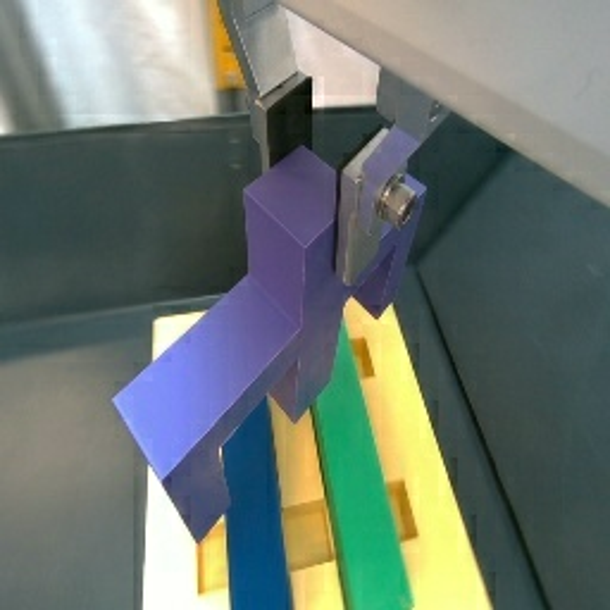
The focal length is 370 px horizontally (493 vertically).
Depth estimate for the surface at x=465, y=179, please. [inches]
around 16.4 inches
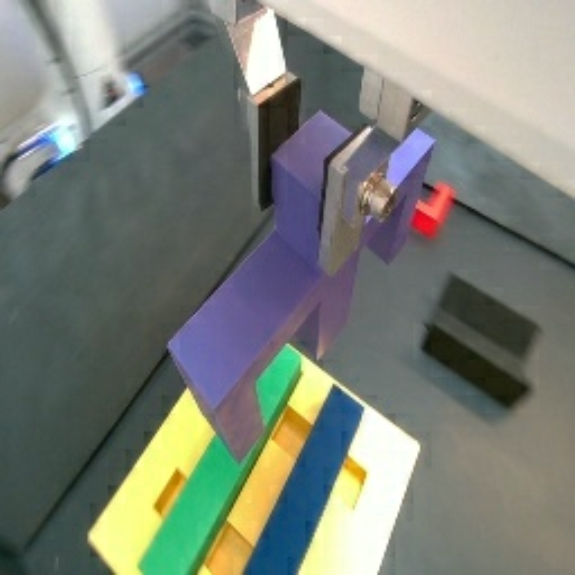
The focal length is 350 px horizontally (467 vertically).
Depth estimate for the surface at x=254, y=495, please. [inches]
around 13.2 inches
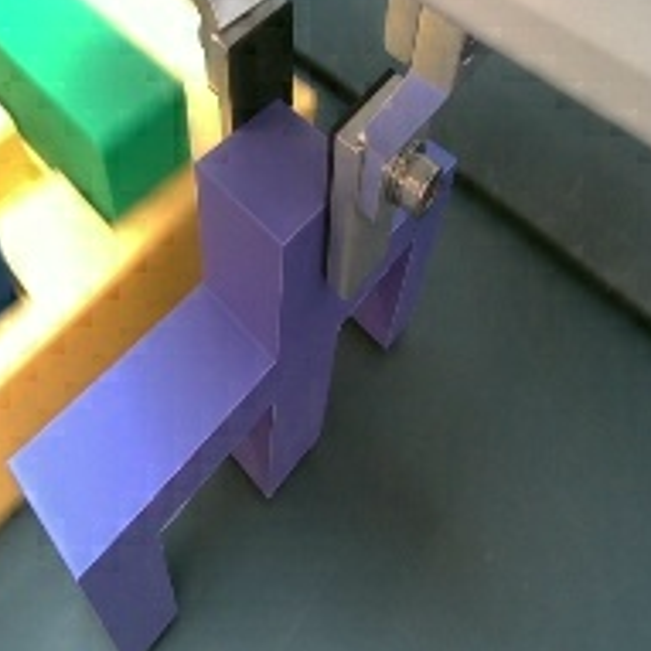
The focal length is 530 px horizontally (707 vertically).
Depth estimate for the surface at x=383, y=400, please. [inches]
around 9.1 inches
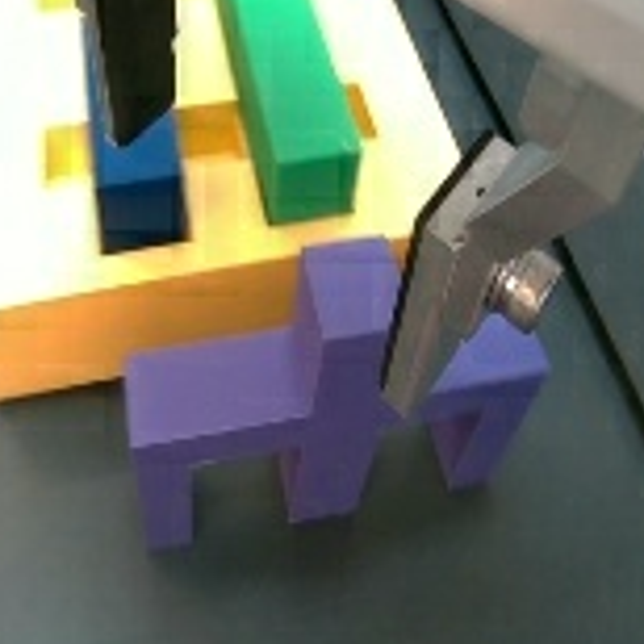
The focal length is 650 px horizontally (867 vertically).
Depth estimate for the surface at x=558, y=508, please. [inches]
around 12.1 inches
